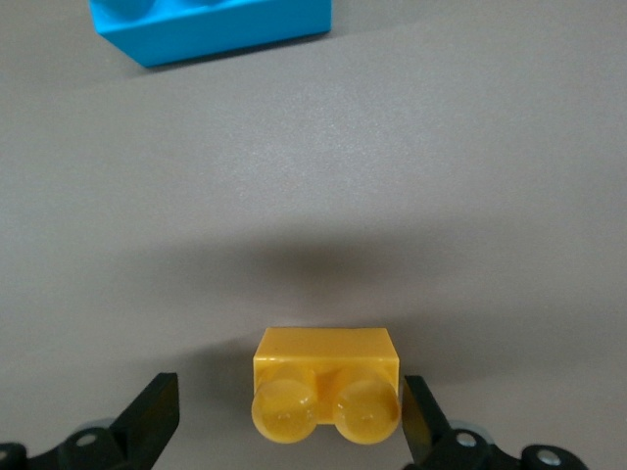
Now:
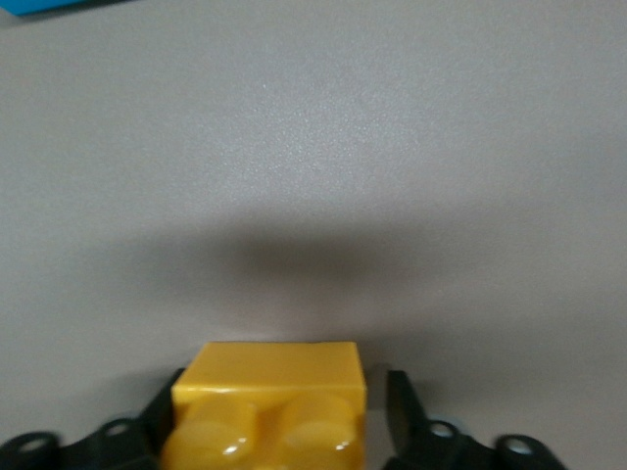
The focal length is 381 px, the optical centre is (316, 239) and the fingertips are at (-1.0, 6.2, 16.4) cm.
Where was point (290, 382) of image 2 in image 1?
[340, 355]
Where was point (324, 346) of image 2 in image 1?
[363, 330]
